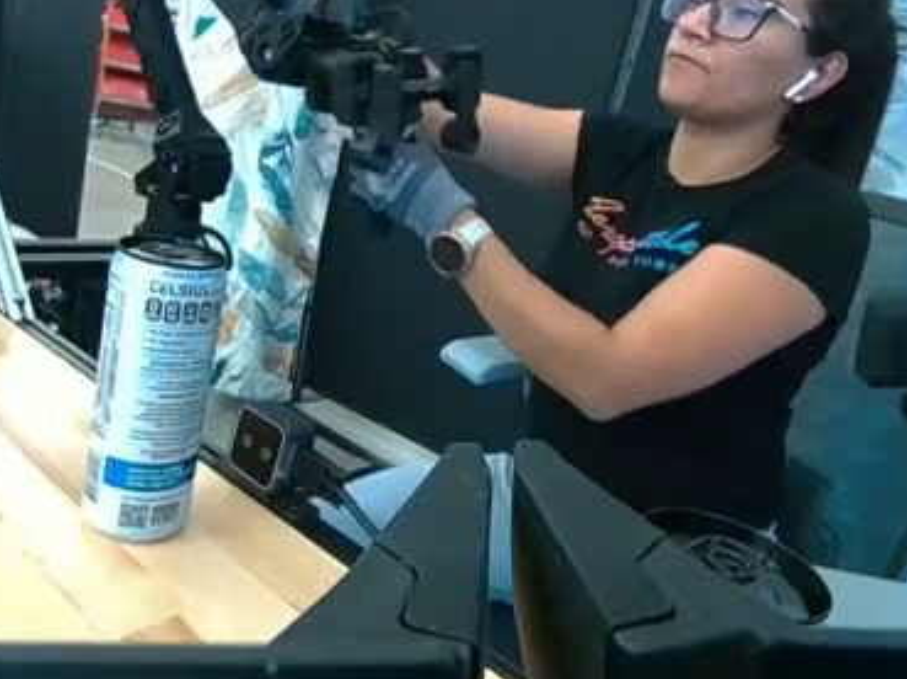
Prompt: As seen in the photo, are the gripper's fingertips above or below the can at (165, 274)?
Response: below

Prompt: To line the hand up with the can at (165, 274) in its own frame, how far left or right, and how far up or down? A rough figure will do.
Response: left: 14 cm / down: 4 cm

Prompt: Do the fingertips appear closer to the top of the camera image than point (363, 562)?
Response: yes

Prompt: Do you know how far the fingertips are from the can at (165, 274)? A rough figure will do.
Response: roughly 32 cm

